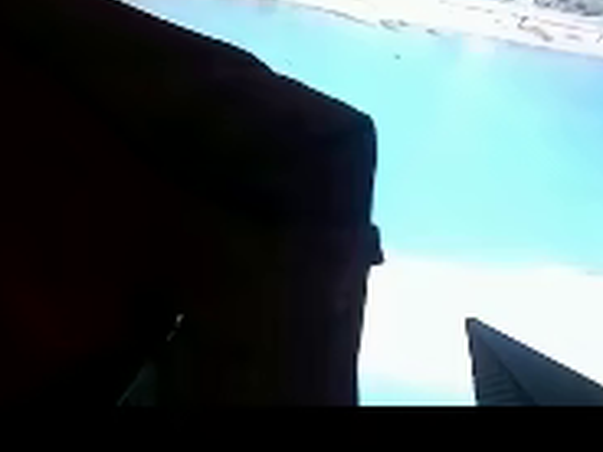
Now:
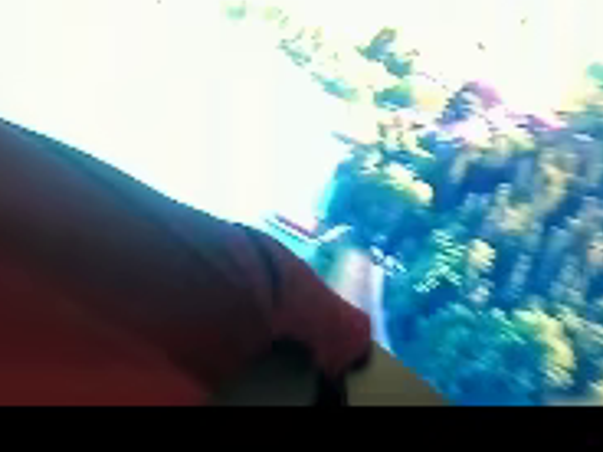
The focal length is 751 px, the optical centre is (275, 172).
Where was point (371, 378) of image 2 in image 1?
on the gripper
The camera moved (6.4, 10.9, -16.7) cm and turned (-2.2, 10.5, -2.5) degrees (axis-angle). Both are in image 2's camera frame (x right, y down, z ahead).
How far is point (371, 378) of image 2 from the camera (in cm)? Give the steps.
In image 1: it moves with the camera, so can't triangulate
Depth ≈ 14.7 cm
